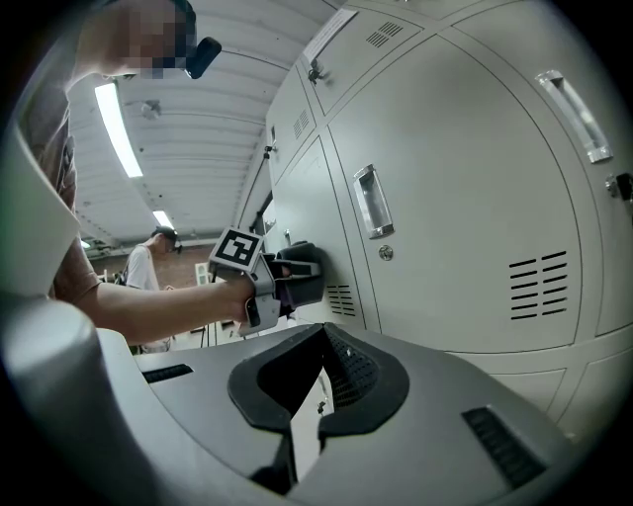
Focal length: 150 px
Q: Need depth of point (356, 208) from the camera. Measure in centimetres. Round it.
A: 23
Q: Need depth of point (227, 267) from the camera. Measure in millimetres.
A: 194
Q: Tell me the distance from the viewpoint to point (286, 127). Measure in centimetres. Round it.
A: 39
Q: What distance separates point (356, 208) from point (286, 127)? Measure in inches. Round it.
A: 16
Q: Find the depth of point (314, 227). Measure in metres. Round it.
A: 0.33
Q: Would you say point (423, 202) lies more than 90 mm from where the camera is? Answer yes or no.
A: Yes
